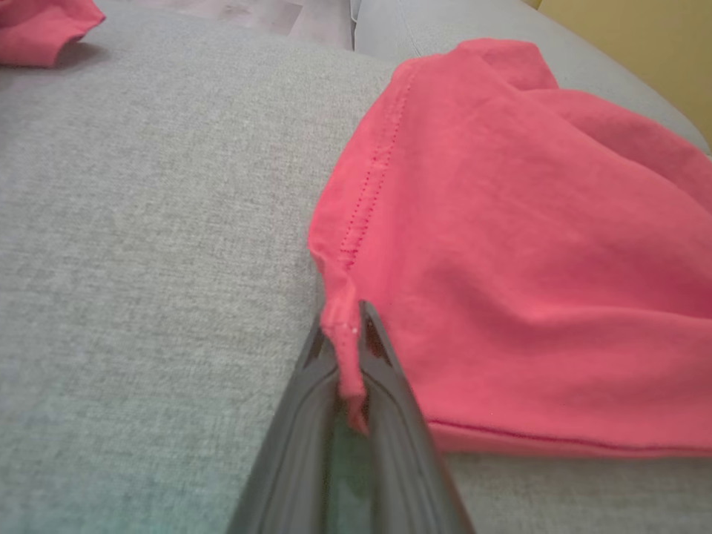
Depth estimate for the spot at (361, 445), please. 0.087 m
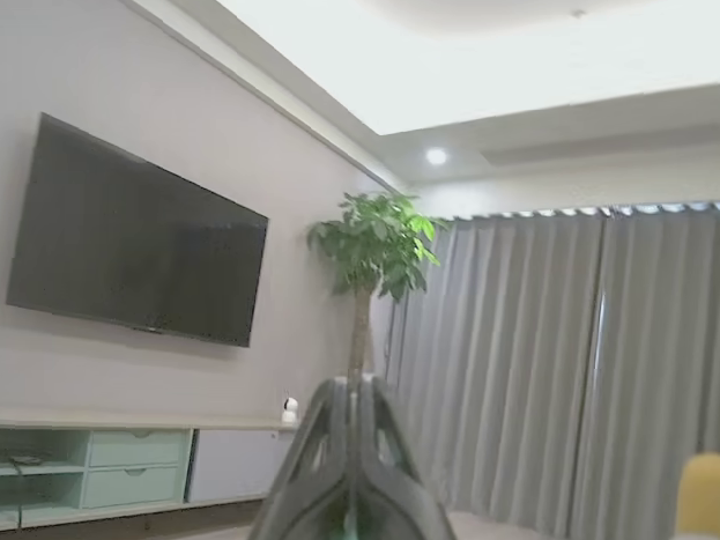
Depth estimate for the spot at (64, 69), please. 2.340 m
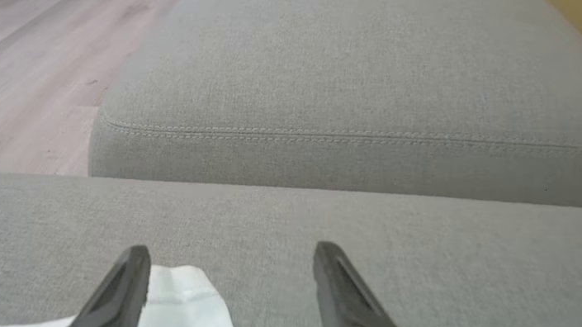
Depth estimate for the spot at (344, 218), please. 0.235 m
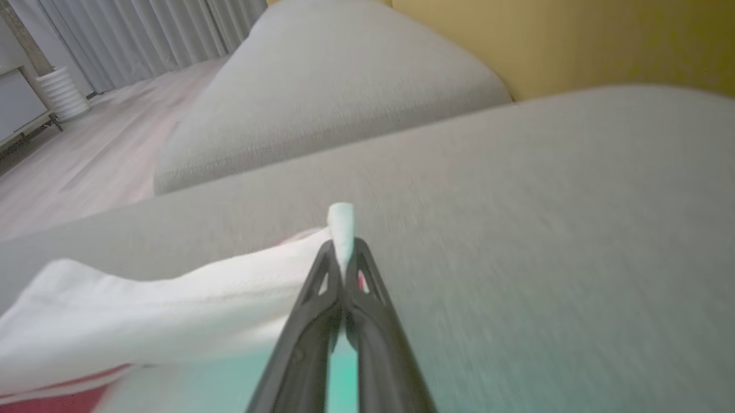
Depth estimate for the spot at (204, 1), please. 3.020 m
